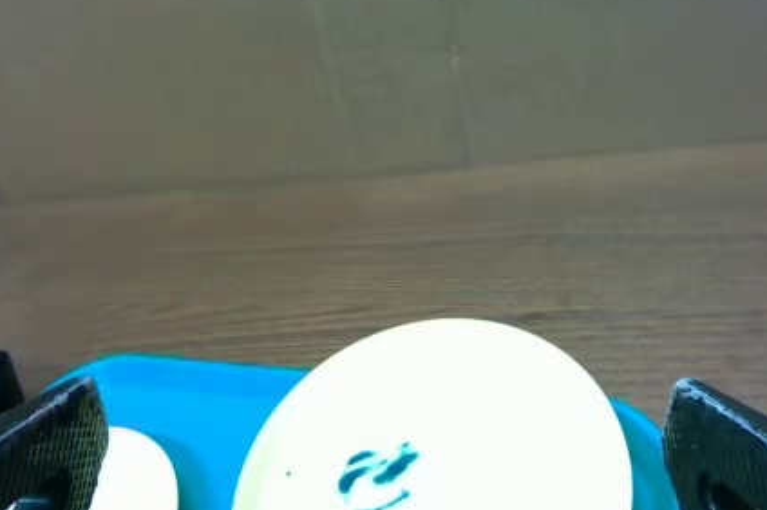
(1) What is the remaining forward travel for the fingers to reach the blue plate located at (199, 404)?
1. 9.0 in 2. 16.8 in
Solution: 1
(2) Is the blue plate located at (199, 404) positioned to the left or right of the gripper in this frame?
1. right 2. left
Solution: 2
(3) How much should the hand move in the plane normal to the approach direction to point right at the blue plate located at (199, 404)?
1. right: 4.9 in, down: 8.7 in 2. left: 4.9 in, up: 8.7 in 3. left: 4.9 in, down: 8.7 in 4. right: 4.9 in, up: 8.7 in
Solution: 3
